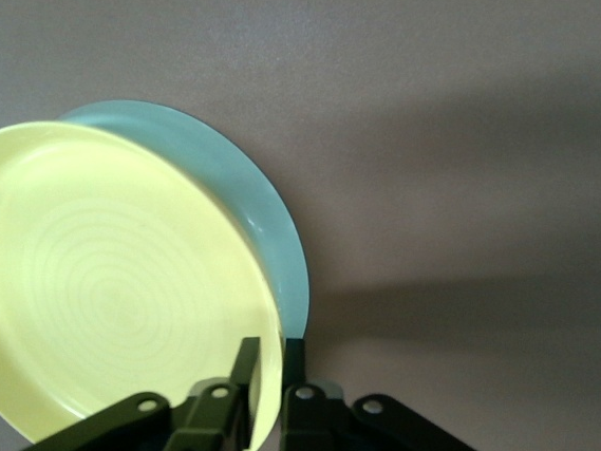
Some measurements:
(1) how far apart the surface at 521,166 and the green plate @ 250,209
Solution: 4.5 in.
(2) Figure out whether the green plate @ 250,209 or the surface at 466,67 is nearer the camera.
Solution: The surface at 466,67.
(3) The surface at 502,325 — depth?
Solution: 7.1 in.
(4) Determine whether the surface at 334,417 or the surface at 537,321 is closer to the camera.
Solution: The surface at 334,417.
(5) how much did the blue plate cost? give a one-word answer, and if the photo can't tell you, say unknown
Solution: unknown
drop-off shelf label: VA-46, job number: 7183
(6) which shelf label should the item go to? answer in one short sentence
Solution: it should go to shelf VA-46.
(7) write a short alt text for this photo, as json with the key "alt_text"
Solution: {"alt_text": "a pale yellow plate overlapping a blue plate on a plain grey surface, with a black gripper at the bottom edge"}
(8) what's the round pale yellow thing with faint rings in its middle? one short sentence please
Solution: it's a plate.
